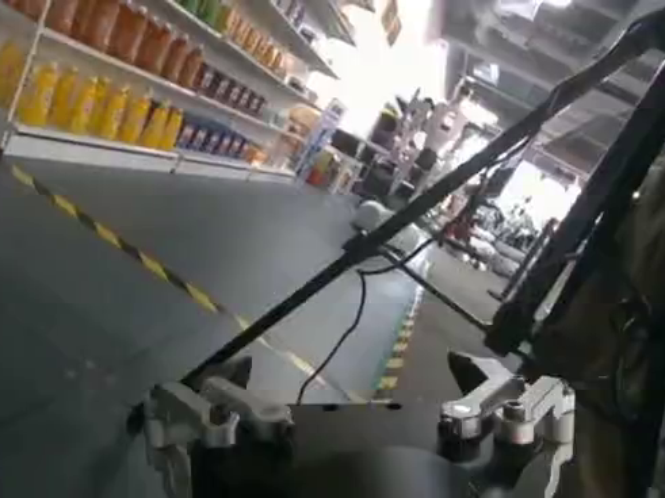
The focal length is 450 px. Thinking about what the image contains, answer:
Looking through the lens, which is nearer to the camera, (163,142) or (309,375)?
(309,375)

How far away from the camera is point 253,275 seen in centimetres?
166.4

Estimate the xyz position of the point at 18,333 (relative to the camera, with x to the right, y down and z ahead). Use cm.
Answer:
(-56.2, 15.1, 79.1)

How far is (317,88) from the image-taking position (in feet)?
12.73

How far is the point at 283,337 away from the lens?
4.377 ft

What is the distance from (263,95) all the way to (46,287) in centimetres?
228.4

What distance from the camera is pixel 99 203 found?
60.38 inches

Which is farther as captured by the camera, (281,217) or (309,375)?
(281,217)

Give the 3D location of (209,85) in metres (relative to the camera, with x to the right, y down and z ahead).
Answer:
(-0.641, -0.844, 2.334)

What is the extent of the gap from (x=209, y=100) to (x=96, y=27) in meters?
0.86

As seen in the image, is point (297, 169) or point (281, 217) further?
point (297, 169)

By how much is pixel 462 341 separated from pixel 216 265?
4.494ft

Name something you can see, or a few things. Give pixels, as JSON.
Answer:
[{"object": "dark tripod", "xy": [462, 176]}]

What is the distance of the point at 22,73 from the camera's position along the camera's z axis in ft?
4.71

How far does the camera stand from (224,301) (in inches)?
53.06

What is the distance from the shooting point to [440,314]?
263.3 cm

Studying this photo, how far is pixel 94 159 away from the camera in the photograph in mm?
1801

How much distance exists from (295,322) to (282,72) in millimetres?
2179
